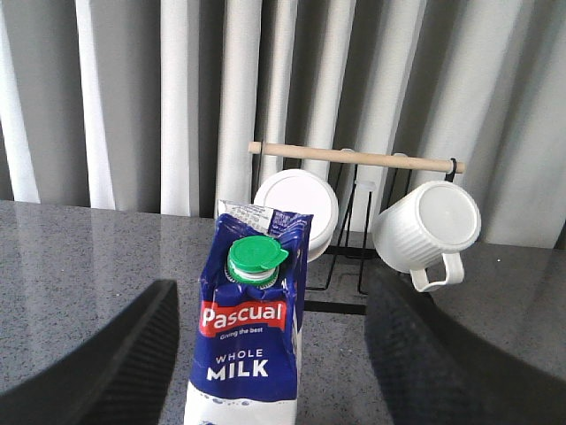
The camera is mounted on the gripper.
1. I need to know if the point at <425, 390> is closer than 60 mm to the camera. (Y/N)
N.
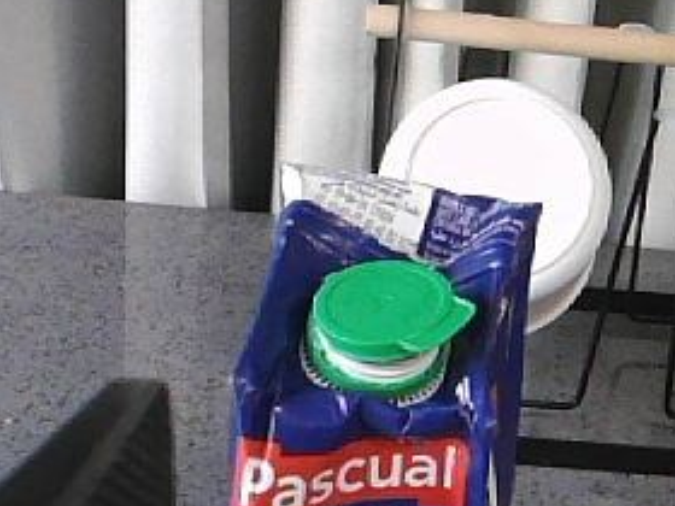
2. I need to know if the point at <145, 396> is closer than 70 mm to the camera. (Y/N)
N.
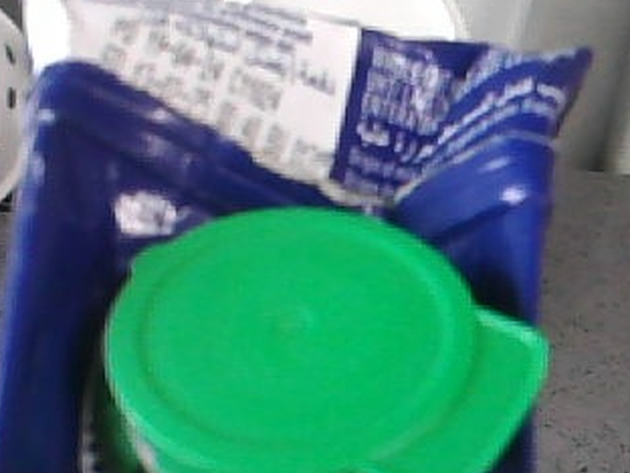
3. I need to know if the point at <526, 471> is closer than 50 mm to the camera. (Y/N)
N.
